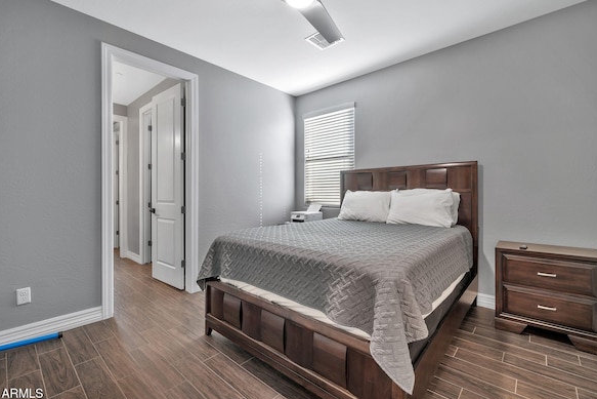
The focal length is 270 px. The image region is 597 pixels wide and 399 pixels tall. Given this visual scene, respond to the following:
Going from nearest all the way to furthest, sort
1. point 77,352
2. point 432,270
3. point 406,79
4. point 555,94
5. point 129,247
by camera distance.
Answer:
point 432,270 → point 77,352 → point 555,94 → point 406,79 → point 129,247

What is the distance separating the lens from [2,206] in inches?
80.9

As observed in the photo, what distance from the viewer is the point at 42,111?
2.21m

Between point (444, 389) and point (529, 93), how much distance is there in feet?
8.73

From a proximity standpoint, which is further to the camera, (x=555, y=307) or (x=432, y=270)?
(x=555, y=307)

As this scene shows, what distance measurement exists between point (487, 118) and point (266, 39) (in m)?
2.44

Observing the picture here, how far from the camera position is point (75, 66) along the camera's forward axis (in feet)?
7.76

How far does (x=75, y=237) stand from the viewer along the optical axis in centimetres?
239

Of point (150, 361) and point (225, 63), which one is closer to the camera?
point (150, 361)

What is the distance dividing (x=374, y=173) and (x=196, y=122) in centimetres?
232

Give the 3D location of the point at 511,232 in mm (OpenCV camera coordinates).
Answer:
(2077, 315, 2689)

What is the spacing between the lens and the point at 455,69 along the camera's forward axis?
300cm

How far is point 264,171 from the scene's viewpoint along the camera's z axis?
4.16m

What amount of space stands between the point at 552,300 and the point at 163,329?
10.4 feet

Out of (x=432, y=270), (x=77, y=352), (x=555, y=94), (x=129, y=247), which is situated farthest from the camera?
(x=129, y=247)

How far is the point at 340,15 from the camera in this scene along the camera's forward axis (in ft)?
8.07

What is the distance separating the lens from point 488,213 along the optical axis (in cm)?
282

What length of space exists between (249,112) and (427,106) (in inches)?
91.5

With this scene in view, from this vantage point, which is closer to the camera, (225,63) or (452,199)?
(452,199)

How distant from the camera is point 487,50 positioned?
9.18 feet

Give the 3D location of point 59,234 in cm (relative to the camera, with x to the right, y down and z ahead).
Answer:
(-202, 29, 231)

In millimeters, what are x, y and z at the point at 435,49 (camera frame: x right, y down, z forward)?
(1569, -1715, 3106)

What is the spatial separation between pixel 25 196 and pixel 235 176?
2.06 meters
